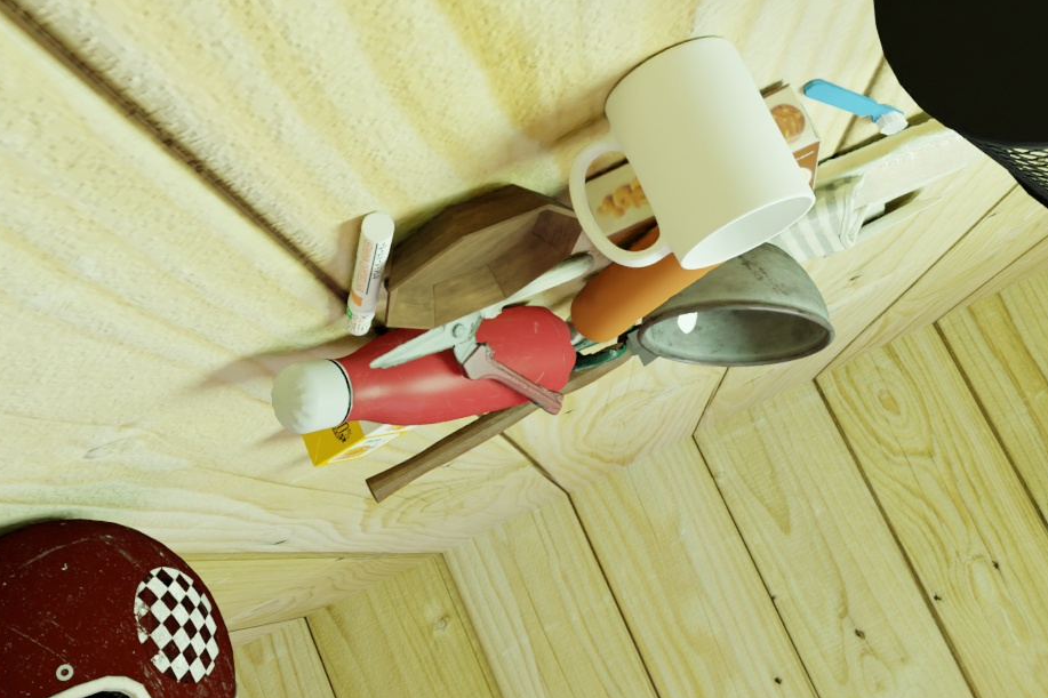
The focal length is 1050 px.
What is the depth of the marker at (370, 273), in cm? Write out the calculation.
Edge pixels: (380, 212), (358, 336)
Real size parallel to the image plane ~ 7.0 cm
Apparent size = sqrt((380 - 358)**2 + (336 - 212)**2) = 126 px
Depth = focal length * real size / apparent size = 1050 * 7.0 / 126 = 58.3 cm
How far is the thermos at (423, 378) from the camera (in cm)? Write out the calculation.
Edge pixels: (273, 407), (573, 347)
Real size parallel to the image plane ~ 21.2 cm
Apparent size = sqrt((573 - 273)**2 + (407 - 347)**2) = 306 px
Depth = focal length * real size / apparent size = 1050 * 21.2 / 306 = 72.7 cm
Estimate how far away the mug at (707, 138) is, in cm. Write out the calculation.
Edge pixels: (578, 222), (771, 112)
Real size parallel to the image plane ~ 11.2 cm
Apparent size = sqrt((771 - 578)**2 + (222 - 112)**2) = 222 px
Depth = focal length * real size / apparent size = 1050 * 11.2 / 222 = 53.0 cm
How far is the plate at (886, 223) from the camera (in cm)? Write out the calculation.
Edge pixels: (843, 246), (939, 198)
Real size parallel to the image plane ~ 11.1 cm
Apparent size = sqrt((939 - 843)**2 + (246 - 198)**2) = 107 px
Depth = focal length * real size / apparent size = 1050 * 11.1 / 107 = 108.9 cm
